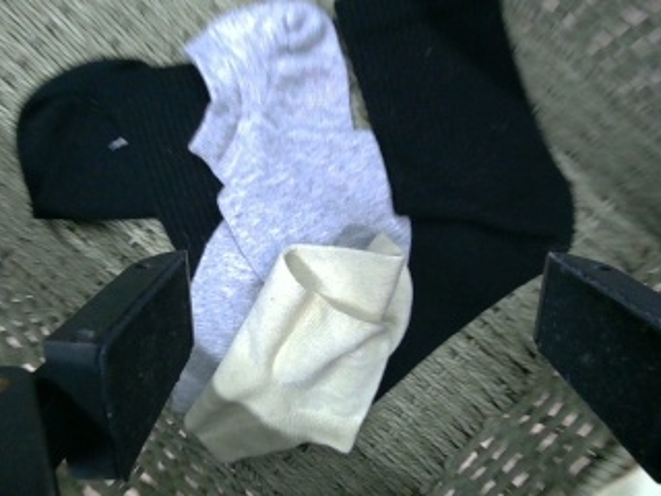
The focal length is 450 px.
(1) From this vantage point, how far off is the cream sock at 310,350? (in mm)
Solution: Measured from the camera, the cream sock at 310,350 is 172 millimetres away.
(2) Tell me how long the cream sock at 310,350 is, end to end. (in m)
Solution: Based on the photo, the length of the cream sock at 310,350 is estimated at 0.110 metres.
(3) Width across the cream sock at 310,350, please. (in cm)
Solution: Edge to edge, the cream sock at 310,350 spans 6.2 centimetres.
